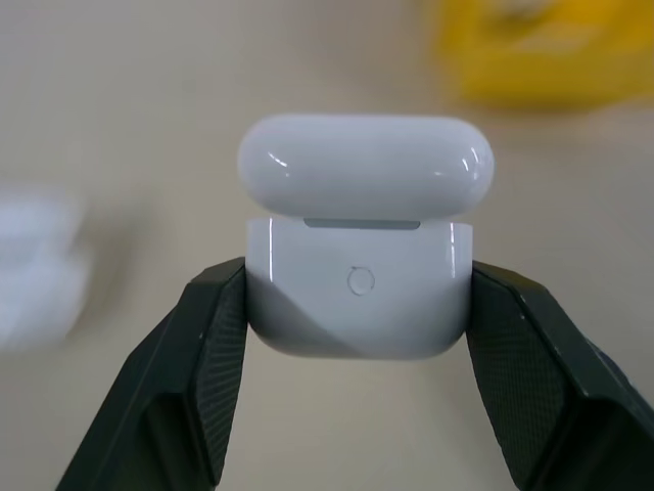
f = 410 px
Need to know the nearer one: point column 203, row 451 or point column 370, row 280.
Point column 203, row 451
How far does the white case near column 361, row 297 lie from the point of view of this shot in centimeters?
8.6 cm
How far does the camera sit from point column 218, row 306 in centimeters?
7.4 cm
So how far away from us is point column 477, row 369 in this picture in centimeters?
8.7 cm
